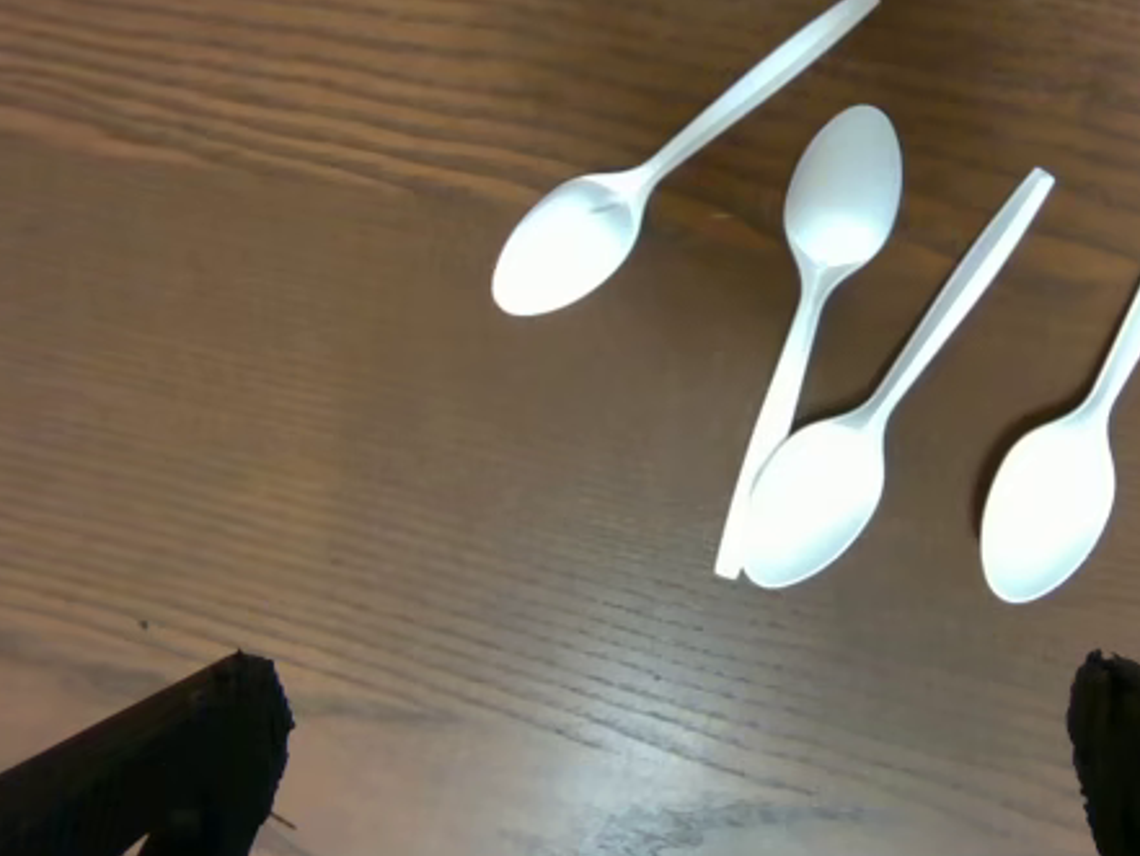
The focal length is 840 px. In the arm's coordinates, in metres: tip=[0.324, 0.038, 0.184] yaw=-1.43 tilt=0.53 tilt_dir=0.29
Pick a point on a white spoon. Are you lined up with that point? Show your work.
White spoon: at (812, 502)
Where the gripper would land: (712, 540)
Offset right in the image ≈ 0.033 m
Offset up in the image ≈ 0.014 m
Image right, in the arm's axes = (cos(yaw), sin(yaw)) = (cos(-1.43), sin(-1.43)) = (0.140, -0.990)
Image up, in the arm's axes = (-sin(yaw), cos(yaw)) = (0.990, 0.140)
Move = offset right × image right + offset up × image up = 0.033 × (0.140, -0.990) + 0.014 × (0.990, 0.140) = (0.018, -0.031) m
New position = tip + move = (0.324, 0.038) + (0.018, -0.031) = (0.342, 0.007) m
Distance to move = √(0.018² + (-0.031)²) = 0.036 m
Lined up (within 0.02 m)? 0.036 ≥ 0.02, so no
